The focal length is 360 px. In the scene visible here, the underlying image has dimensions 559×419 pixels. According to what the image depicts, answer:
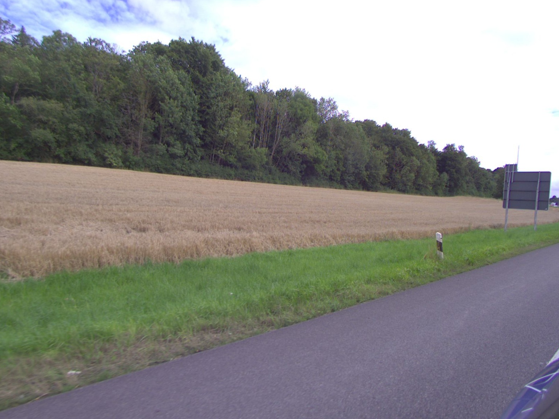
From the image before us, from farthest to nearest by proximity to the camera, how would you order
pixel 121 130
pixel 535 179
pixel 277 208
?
pixel 121 130 → pixel 535 179 → pixel 277 208

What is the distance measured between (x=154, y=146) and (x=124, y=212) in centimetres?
5143

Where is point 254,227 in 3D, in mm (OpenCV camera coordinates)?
(-1079, 732, 15210)

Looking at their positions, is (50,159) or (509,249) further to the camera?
(50,159)

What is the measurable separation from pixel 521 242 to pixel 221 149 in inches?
2384

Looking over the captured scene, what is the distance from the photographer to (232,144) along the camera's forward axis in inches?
3007

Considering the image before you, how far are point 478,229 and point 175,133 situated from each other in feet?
179

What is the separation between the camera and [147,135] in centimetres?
6770

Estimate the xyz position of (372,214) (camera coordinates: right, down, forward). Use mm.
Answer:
(7148, 350, 28771)

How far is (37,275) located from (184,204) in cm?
1274

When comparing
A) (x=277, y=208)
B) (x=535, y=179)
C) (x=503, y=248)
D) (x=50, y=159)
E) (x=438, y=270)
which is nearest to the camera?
(x=438, y=270)

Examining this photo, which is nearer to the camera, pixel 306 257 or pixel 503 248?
pixel 306 257

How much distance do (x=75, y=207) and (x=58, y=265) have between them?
7.56 m

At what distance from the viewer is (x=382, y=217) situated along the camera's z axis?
2700 cm

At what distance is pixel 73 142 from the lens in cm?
5012

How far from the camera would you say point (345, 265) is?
886cm

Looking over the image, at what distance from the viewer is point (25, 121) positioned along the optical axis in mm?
45900

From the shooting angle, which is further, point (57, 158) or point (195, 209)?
point (57, 158)

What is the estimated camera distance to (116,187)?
24.3 metres

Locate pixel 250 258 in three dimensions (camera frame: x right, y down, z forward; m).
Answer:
(-0.83, 1.31, 9.96)

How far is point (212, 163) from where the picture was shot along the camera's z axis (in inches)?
2896

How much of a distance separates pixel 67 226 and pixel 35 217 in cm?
99

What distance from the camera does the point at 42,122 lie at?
49.6 metres
